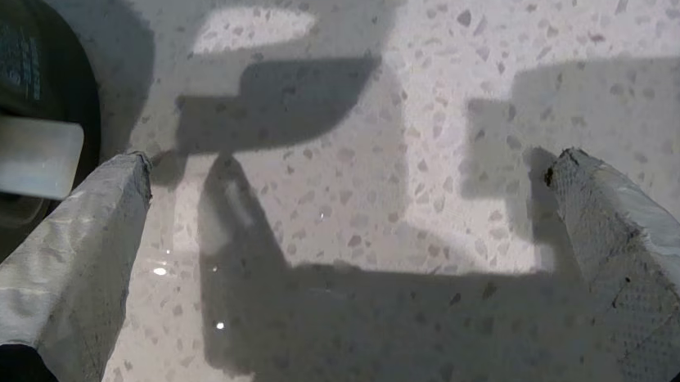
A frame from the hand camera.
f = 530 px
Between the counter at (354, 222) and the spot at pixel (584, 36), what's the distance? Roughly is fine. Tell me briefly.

Best guess: 79mm.

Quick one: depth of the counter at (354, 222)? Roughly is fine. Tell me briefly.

Around 145mm.

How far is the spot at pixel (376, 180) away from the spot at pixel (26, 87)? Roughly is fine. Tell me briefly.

Best guess: 95mm.

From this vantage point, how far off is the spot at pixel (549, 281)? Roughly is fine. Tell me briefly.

About 134mm.

